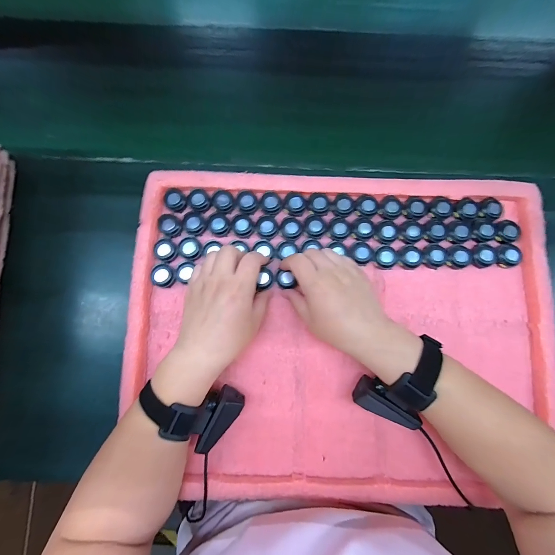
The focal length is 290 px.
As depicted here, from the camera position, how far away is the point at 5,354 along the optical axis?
14.35 inches

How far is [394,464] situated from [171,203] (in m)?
0.419

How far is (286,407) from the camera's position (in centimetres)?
34.2

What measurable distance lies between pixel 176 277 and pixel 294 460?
257 millimetres

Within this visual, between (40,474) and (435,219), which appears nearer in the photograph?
(435,219)

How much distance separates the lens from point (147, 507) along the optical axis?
0.277 m

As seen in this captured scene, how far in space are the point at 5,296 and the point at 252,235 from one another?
32.4 centimetres

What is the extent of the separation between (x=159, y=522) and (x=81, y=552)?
0.215 ft

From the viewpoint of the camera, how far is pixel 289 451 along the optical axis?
0.337 metres

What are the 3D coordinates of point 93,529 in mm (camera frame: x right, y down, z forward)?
(-166, 227, 259)

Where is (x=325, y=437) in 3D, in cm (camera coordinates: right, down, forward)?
(5.6, 18.8, 33.7)

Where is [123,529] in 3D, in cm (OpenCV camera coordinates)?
(-14.1, 23.2, 26.5)

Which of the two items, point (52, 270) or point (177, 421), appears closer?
point (177, 421)

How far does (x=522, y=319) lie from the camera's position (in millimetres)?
355

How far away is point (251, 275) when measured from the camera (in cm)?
28.9

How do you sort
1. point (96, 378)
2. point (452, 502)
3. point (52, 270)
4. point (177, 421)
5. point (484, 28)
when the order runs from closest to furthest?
point (177, 421), point (452, 502), point (52, 270), point (96, 378), point (484, 28)

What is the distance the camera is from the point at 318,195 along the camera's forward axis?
0.370 meters

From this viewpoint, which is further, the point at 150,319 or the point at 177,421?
the point at 150,319

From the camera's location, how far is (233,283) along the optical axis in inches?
11.04

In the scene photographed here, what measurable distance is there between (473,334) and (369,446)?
0.616 feet

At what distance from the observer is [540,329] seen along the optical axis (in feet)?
1.129

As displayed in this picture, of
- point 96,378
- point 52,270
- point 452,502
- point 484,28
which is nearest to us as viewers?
point 452,502

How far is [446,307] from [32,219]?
56.6cm
